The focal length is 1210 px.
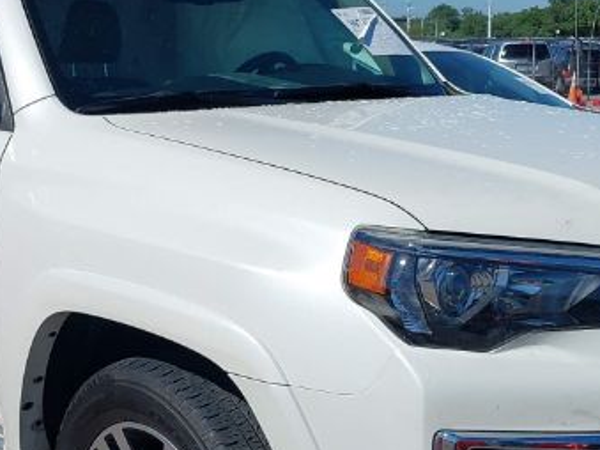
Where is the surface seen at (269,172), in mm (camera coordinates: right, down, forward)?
(-65, -111, 2592)

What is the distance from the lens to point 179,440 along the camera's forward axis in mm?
2542

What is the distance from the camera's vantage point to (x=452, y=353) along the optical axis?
2253 millimetres

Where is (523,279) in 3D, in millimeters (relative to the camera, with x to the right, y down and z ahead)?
(423, 104, 2324)

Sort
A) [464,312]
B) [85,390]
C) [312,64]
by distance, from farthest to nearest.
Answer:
[312,64]
[85,390]
[464,312]

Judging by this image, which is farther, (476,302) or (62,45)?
(62,45)

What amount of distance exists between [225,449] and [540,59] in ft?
107

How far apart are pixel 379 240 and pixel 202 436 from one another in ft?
1.84

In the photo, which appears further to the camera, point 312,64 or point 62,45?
point 312,64

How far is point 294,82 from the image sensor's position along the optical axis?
367cm

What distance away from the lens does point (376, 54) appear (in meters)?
4.16

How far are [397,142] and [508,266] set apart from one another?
66 centimetres

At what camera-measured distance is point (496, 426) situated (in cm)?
223

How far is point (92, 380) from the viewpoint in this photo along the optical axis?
2791mm

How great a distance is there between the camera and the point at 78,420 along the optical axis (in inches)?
111

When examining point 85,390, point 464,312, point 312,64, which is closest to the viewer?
point 464,312

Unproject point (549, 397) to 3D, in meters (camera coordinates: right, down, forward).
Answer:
(0.46, 0.32, 2.26)

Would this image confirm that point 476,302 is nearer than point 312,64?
Yes

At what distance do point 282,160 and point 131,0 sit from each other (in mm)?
1133

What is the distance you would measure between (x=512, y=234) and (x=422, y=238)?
19cm

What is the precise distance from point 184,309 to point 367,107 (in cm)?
119

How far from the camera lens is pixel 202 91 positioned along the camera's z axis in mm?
3403

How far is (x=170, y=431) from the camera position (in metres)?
2.56
